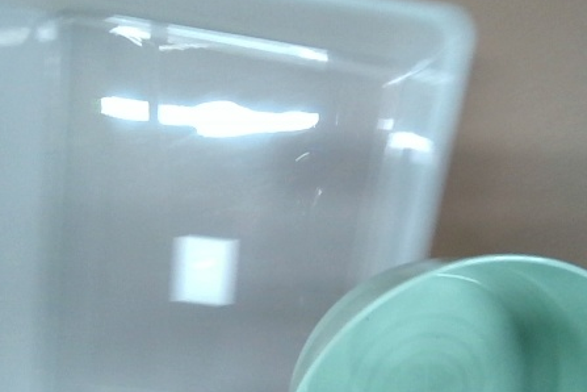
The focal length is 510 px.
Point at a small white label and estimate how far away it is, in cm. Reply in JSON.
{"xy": [202, 278], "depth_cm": 35.0}
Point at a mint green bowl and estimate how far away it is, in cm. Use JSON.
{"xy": [506, 376], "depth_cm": 18.9}
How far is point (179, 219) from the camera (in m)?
0.342
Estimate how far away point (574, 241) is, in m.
0.341
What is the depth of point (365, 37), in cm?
27.4
